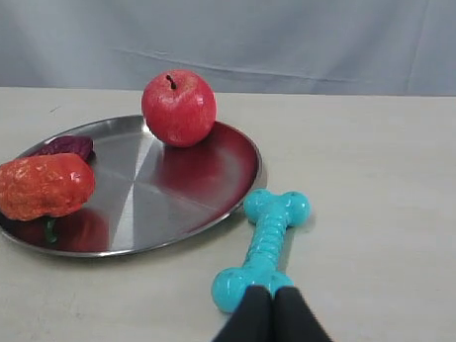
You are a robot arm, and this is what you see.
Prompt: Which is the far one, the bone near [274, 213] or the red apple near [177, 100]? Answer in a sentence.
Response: Depth comparison of the bone near [274, 213] and the red apple near [177, 100]: the farther is the red apple.

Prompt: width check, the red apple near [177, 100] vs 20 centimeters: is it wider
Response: no

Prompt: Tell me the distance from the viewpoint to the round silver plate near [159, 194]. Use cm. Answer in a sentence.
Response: The z-distance from the camera to the round silver plate near [159, 194] is 48.9 centimeters.

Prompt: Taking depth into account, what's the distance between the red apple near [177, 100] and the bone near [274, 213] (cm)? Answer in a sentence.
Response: The red apple near [177, 100] and the bone near [274, 213] sit about 18.3 centimeters from each other.

